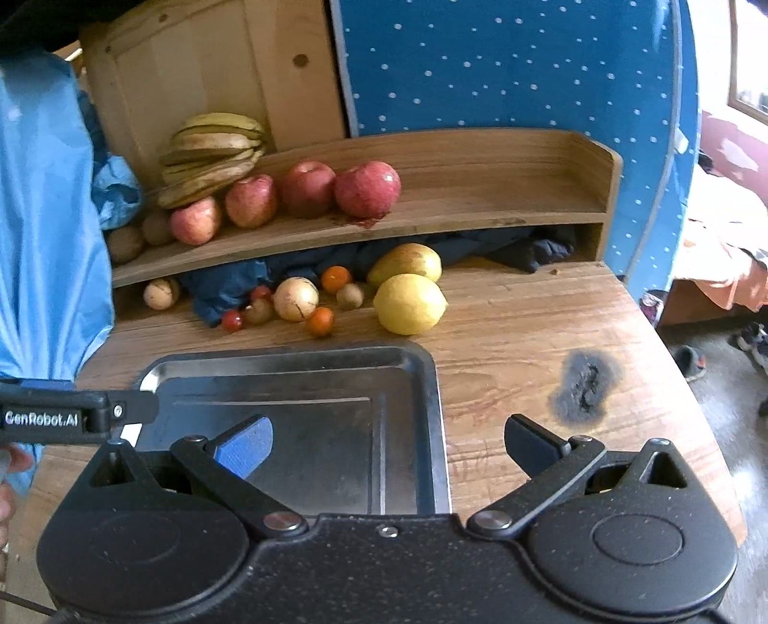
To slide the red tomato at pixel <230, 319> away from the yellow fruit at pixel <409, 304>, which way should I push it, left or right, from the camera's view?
left

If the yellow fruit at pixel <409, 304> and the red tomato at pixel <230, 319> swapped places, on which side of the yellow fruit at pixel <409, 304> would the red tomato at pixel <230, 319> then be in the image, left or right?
right

